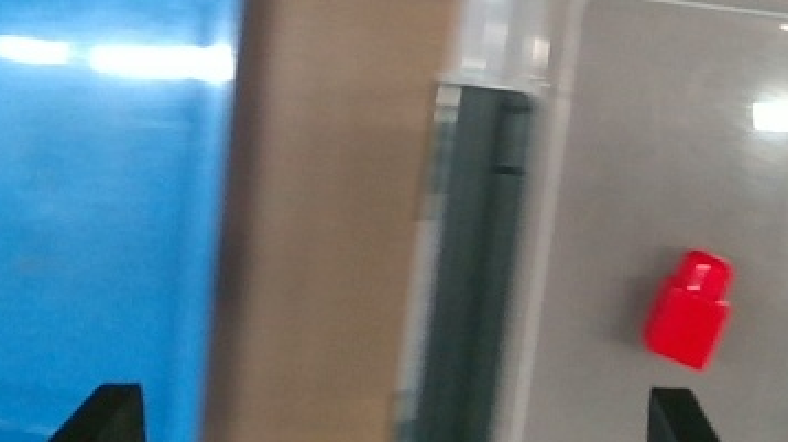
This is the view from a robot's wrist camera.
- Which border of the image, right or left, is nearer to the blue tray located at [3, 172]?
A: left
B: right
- A
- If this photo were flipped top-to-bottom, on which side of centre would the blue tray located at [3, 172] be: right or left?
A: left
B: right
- A
